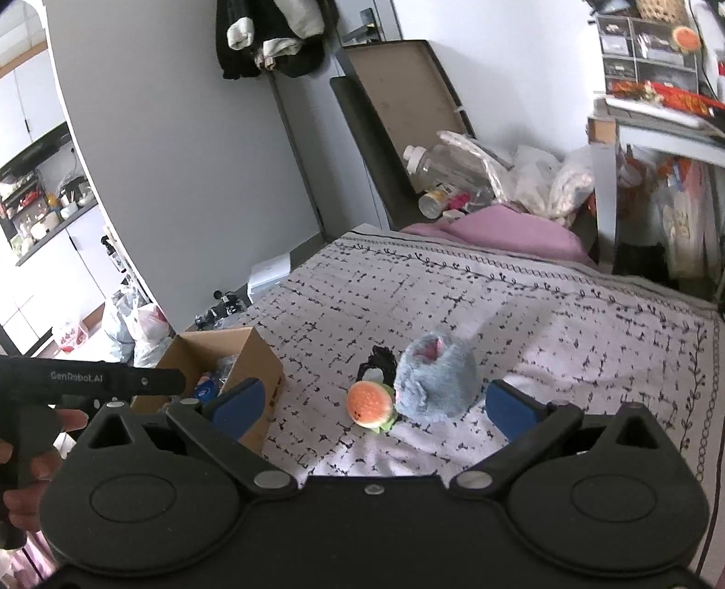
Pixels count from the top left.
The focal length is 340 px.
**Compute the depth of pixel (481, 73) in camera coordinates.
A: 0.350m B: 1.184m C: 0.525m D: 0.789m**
D: 0.789m

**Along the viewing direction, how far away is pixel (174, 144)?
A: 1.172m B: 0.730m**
A: 1.172m

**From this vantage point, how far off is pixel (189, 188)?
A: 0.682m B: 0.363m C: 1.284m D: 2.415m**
C: 1.284m

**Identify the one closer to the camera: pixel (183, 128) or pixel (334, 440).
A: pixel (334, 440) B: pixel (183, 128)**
A: pixel (334, 440)

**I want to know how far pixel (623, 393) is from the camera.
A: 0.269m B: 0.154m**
A: 0.269m

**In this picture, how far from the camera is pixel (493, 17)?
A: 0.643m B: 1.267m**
A: 0.643m

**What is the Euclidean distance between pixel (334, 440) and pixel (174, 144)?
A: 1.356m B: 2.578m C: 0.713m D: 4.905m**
A: 1.356m

